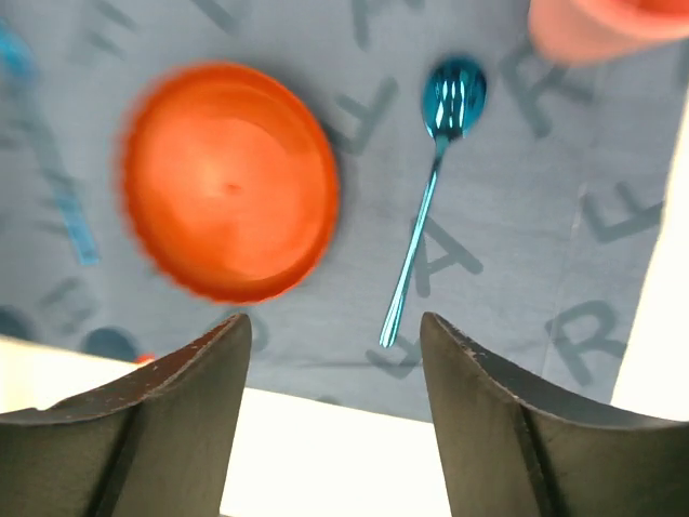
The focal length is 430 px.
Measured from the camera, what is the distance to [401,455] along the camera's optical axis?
35.3cm

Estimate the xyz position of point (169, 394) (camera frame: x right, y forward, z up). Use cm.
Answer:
(-3.3, 7.9, -2.6)

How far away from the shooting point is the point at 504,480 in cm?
7.5

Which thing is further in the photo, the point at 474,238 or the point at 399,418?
the point at 399,418

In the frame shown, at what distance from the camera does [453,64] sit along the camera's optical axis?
0.27 meters

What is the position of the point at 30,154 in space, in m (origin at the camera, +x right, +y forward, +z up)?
(-0.272, 0.364, 0.090)

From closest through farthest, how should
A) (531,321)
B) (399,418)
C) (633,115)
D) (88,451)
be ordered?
1. (88,451)
2. (633,115)
3. (531,321)
4. (399,418)

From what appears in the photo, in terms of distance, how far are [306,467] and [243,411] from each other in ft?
0.25

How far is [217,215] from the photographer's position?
1.092 ft

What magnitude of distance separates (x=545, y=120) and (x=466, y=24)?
78 millimetres

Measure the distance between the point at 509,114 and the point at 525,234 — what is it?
7.9 centimetres

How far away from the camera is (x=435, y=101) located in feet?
0.87

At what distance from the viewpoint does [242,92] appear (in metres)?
0.30

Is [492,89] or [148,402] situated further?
[492,89]

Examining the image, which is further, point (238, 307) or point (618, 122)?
point (238, 307)

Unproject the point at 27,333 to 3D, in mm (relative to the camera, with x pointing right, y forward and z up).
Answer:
(-314, 415, -75)

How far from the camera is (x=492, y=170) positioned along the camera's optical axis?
0.28 meters

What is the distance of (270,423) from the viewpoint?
1.231 feet

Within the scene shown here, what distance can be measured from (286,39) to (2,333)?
0.40 meters

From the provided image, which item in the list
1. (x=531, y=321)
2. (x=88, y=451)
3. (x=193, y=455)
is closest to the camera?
(x=88, y=451)

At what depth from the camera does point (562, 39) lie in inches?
8.47

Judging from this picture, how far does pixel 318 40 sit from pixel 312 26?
0.033 ft

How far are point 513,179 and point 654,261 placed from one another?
0.11 meters
